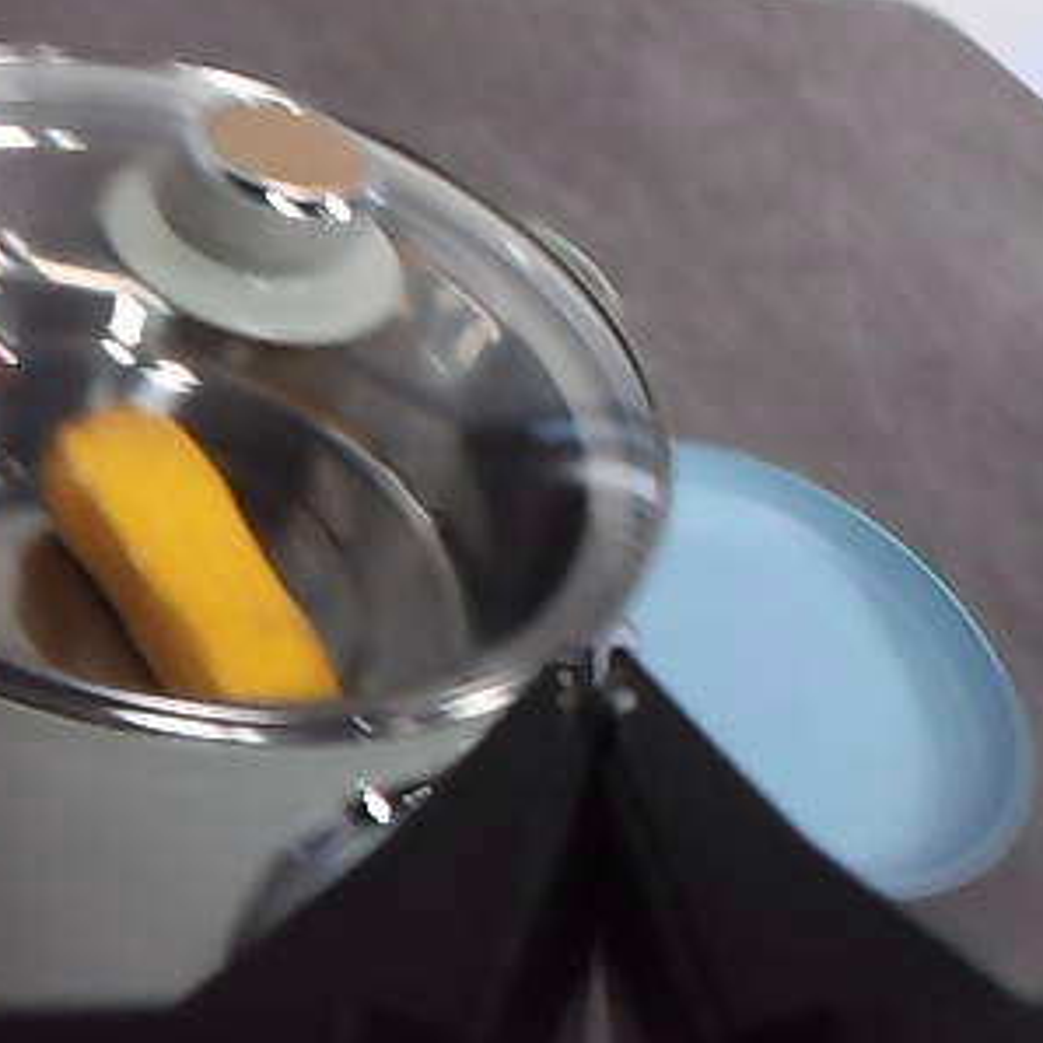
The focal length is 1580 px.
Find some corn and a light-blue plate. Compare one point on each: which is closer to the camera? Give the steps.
Corn: at (141, 502), depth ≈ 39.9 cm
Light-blue plate: at (813, 642), depth ≈ 58.4 cm
Depths: 39.9 < 58.4
Closer: corn
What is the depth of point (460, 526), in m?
0.472
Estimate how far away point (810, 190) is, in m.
0.890
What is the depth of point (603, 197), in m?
0.791
